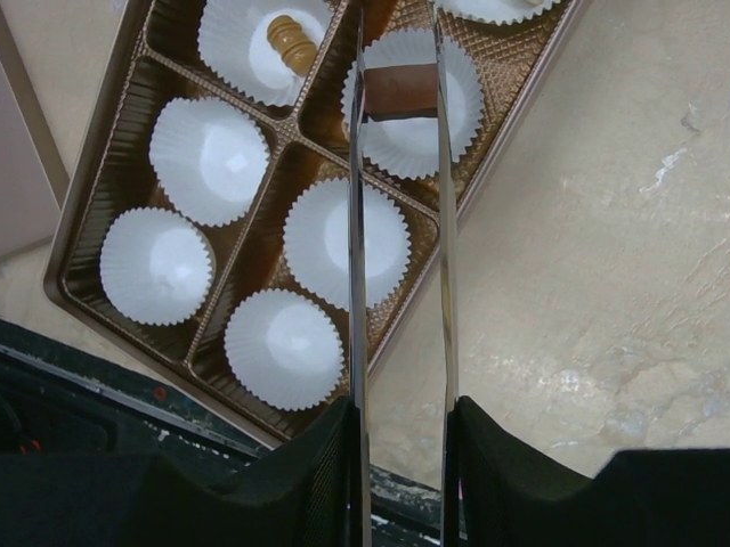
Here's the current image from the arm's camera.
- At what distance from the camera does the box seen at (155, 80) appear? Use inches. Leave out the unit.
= 11.4
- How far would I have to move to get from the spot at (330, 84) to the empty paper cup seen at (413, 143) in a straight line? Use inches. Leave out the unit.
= 2.1
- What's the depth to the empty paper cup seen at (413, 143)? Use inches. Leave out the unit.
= 10.8
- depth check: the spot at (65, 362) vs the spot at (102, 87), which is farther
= spot at (65, 362)
